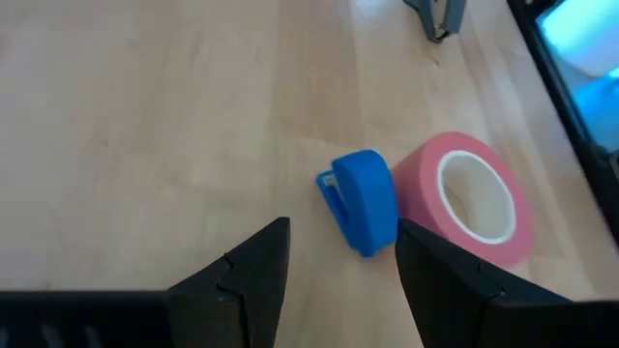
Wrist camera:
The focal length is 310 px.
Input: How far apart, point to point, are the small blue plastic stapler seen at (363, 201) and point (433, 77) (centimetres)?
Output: Roughly 13.3 cm in a straight line.
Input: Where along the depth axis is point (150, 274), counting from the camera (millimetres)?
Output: That's 95 mm.
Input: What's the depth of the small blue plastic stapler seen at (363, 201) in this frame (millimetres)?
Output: Roughly 109 mm.
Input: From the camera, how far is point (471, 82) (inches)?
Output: Looks like 8.6 in.
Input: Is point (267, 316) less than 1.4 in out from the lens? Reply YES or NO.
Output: NO
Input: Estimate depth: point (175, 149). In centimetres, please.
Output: Depth: 11.6 cm.
